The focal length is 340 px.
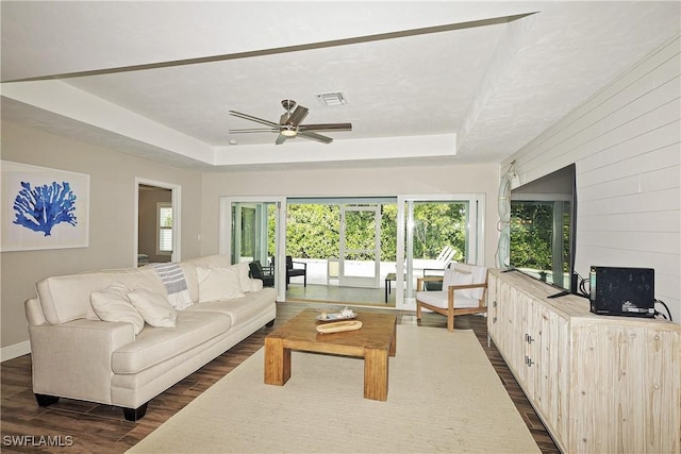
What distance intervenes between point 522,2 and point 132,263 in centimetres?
553

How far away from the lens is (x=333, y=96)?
3.50 metres

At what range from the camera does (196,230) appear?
6.68 m

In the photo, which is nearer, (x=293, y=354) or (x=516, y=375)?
(x=516, y=375)

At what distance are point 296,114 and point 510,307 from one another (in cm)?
267

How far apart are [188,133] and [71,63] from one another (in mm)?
2719

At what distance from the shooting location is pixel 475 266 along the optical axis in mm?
4984

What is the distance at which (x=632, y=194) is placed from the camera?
2107 mm

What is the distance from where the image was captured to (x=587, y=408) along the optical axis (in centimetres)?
180

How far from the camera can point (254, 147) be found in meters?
5.74

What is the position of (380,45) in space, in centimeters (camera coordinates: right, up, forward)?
(30, 136, 254)

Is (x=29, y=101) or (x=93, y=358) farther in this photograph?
(x=29, y=101)

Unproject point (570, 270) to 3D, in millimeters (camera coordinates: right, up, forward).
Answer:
(1709, -324, 2523)

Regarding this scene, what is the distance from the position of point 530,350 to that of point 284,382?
2026 millimetres

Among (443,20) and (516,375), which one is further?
(516,375)

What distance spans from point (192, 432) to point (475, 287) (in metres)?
3.71

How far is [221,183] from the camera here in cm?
673

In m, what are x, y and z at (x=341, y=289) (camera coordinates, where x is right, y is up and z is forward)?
(0.01, -1.52, 8.24)

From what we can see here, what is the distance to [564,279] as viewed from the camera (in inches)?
104

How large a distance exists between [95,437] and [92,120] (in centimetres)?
306

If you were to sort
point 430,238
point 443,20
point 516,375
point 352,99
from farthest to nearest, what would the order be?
point 430,238
point 352,99
point 516,375
point 443,20

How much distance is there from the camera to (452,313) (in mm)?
4586

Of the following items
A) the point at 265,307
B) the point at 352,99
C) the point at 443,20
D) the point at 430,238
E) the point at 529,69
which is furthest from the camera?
the point at 430,238
